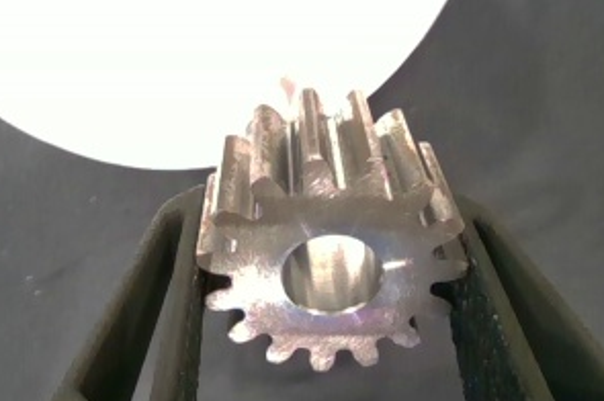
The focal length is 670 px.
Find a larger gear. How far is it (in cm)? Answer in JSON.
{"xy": [332, 219], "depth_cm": 9.8}
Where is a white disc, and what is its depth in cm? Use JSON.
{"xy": [123, 66], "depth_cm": 15.8}
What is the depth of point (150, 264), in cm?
9.9
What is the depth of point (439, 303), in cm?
10.8
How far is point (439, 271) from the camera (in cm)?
10.4
